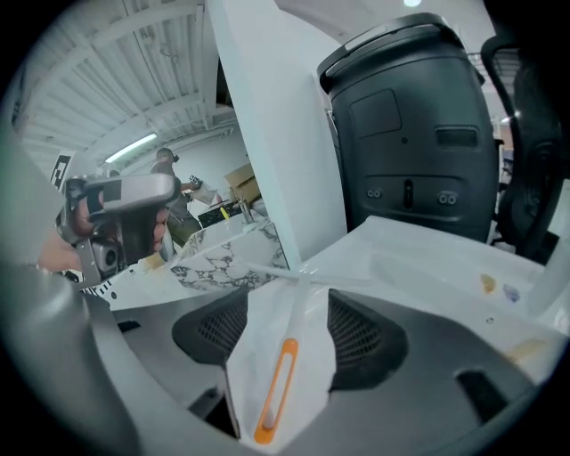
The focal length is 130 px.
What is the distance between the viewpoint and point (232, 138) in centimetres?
303.1

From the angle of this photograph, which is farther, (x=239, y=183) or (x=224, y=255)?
(x=239, y=183)

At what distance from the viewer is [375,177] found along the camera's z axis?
384mm

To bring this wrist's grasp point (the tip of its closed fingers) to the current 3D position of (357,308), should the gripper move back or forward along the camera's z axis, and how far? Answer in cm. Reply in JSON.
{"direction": "back", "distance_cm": 5.0}

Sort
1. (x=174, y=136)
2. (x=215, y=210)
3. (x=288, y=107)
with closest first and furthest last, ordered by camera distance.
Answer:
1. (x=288, y=107)
2. (x=215, y=210)
3. (x=174, y=136)

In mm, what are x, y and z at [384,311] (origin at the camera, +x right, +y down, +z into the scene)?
(47, 41, 50)

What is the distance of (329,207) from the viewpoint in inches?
17.91

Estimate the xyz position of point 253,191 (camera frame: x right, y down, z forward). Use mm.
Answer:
(-385, -413, 1581)

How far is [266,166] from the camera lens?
1.208 feet

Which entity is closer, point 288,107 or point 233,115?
point 288,107

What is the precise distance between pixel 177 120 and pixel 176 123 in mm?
99

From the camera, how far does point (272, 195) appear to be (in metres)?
0.434

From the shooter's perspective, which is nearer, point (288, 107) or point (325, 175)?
point (288, 107)

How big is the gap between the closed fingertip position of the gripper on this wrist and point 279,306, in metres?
0.141

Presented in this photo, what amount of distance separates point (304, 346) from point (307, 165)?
427mm

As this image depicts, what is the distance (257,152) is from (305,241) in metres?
0.324

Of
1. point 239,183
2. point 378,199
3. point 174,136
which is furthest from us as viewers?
point 174,136

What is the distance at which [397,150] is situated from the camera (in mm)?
287

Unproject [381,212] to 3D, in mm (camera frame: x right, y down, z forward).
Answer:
(337, -48, 412)

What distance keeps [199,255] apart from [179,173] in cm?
350.3

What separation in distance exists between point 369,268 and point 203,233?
91.2 cm

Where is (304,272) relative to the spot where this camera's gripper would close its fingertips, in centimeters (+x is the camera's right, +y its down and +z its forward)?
(4.5, 4.1, 15.4)

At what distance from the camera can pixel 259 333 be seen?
0.184m

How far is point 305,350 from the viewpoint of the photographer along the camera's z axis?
0.528 feet

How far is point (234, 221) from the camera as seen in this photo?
84.7 centimetres

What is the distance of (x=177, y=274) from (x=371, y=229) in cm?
67.8

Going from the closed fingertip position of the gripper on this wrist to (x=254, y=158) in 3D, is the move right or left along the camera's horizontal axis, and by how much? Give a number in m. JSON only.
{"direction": "left", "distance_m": 0.102}
